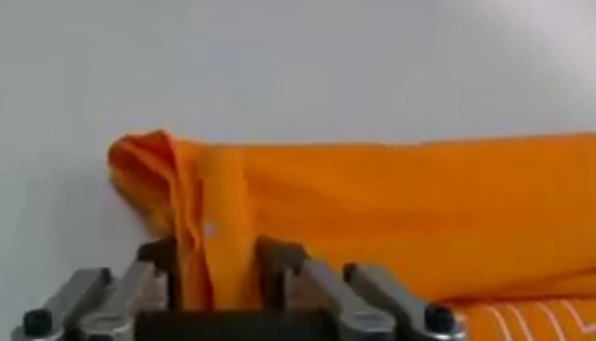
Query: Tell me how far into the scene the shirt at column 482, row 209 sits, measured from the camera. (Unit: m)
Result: ~0.294 m.
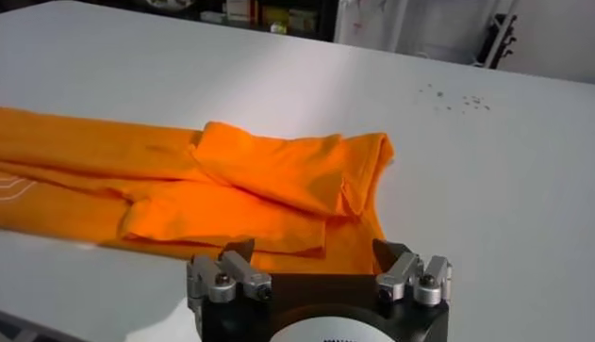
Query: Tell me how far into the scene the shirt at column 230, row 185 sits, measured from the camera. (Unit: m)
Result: ~0.303 m.
